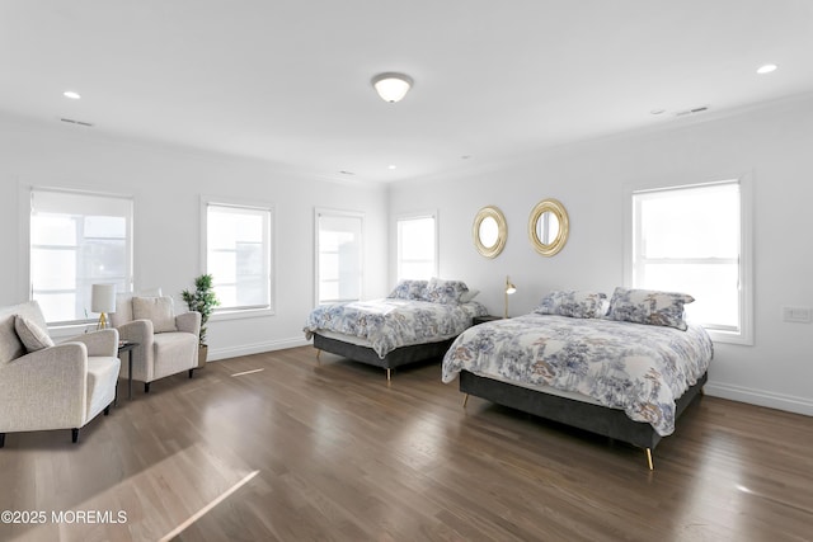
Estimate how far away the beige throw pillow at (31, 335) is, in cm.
282.8
